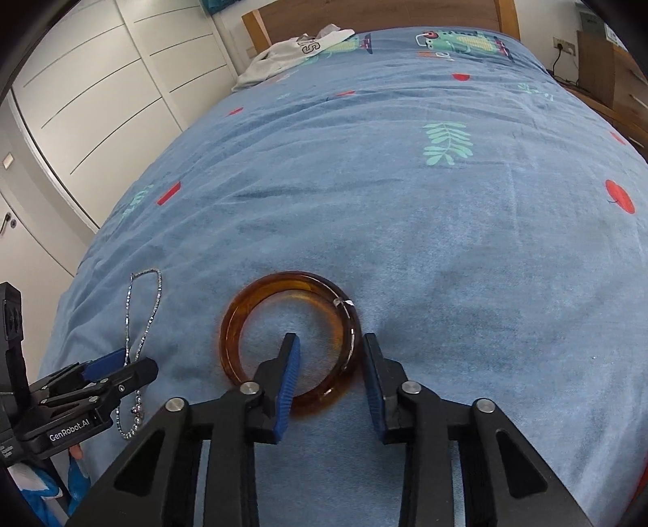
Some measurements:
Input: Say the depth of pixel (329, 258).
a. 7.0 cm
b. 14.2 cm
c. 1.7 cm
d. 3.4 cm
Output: b
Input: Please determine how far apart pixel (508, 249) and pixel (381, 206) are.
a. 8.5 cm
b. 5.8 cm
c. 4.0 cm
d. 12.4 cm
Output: a
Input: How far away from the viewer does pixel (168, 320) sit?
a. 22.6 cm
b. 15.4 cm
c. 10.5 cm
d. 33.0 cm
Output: b
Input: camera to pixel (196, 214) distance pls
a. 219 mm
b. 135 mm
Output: a
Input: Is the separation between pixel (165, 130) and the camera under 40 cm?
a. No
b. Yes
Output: a
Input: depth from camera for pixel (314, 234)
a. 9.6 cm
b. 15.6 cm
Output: b
